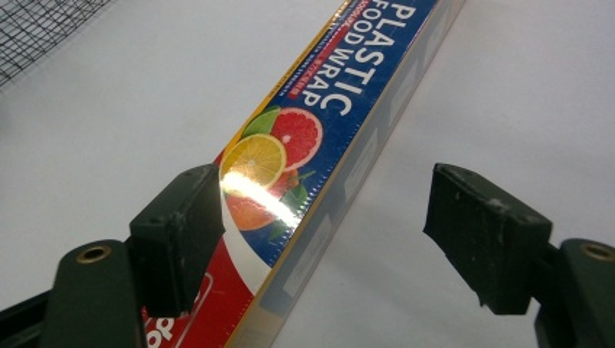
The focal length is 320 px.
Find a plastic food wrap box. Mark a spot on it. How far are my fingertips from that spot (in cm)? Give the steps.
Where the fingertips would meet: at (331, 198), depth ≈ 11.2 cm
Plastic food wrap box: at (295, 160), depth ≈ 13.1 cm
Ahead = object depth − fingertip depth = 13.1 − 11.2 = 1.9 cm
Right of the fingertips ≈ -1.4 cm
Down from the fingertips ≈ -1.4 cm
Distance = √(ahead² + right² + down²) = √(1.9² + (-1.4)² + (-1.4)²) = 2.7 cm
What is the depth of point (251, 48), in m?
0.258
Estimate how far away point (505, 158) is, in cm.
17.0
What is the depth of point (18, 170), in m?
0.234
